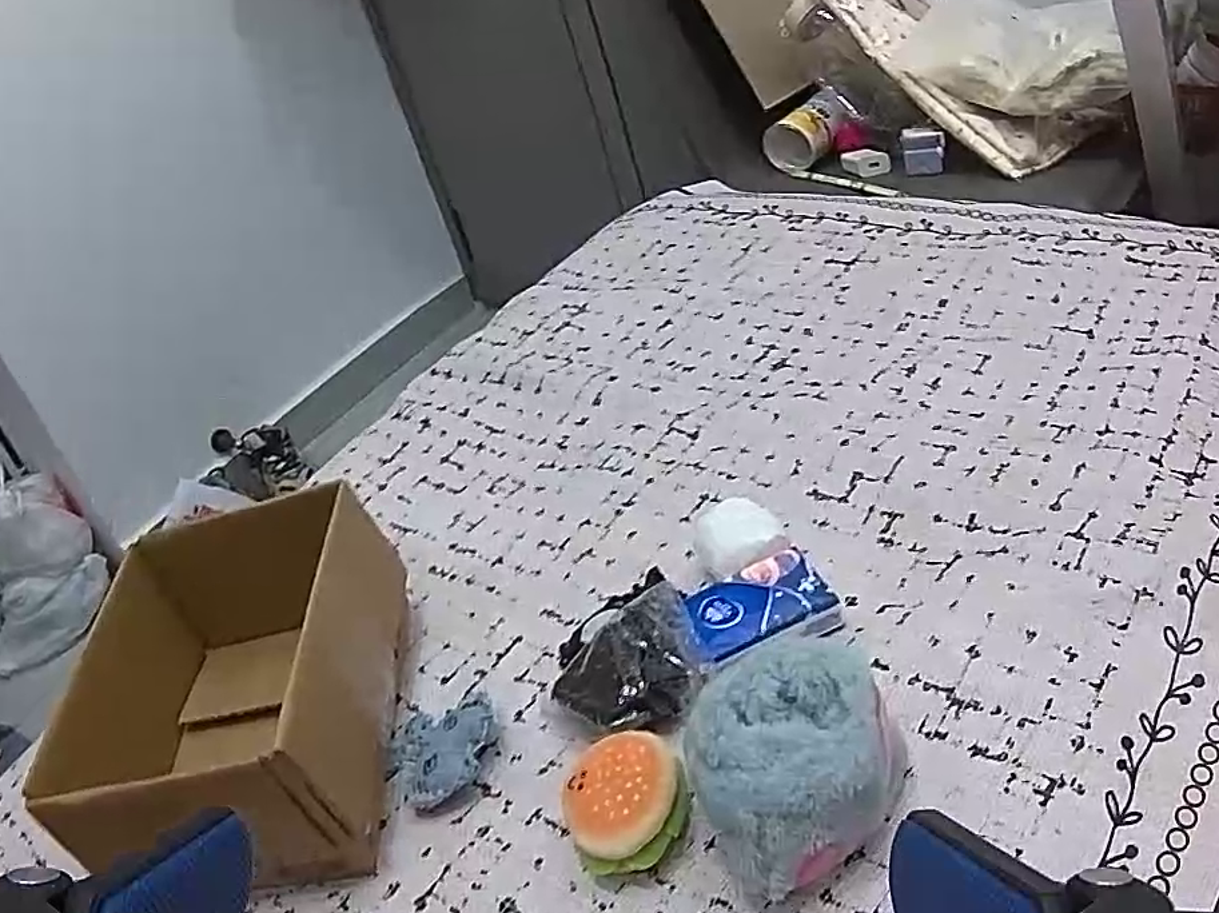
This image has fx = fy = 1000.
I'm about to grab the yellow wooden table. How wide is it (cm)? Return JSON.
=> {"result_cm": null}
Ignore everything else; how wide is the rolled light-blue fluffy towel (cm)? Return JSON.
=> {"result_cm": 7.8}
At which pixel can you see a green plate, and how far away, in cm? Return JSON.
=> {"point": null, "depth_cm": null}
Is a black bag visible? Return JSON.
=> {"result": true}
